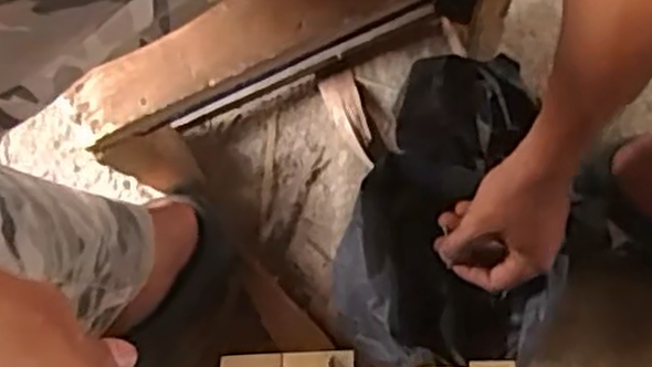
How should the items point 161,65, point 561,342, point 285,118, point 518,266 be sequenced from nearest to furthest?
point 161,65 → point 518,266 → point 561,342 → point 285,118

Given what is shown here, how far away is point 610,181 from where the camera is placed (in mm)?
680

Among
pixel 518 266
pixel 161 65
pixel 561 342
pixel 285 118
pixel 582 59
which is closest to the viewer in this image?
pixel 582 59

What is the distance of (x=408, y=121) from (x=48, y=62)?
35.6cm

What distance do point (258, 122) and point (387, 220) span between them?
184mm

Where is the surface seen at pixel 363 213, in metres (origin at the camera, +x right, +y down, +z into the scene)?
(0.028, 0.023, 0.639)

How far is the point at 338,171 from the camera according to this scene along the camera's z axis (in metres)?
0.743

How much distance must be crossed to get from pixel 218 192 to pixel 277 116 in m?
0.088

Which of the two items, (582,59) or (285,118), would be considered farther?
(285,118)

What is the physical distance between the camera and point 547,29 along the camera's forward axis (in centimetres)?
74.1

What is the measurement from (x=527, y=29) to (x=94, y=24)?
1.565 ft

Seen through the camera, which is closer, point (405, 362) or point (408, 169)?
point (405, 362)

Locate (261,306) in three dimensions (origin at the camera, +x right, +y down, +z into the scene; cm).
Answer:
(-5.4, 10.4, 70.8)

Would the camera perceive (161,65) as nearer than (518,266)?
Yes

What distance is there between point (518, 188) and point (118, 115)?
0.878 ft

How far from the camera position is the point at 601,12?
41.8cm

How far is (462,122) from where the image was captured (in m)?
0.673

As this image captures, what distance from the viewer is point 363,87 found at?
74.5 centimetres

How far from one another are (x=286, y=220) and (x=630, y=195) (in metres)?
0.291

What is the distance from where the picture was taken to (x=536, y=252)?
59.3cm

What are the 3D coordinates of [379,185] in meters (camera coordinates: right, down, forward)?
(0.042, 0.001, 0.653)

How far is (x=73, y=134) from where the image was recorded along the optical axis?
0.778 meters

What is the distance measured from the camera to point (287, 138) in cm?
76.1
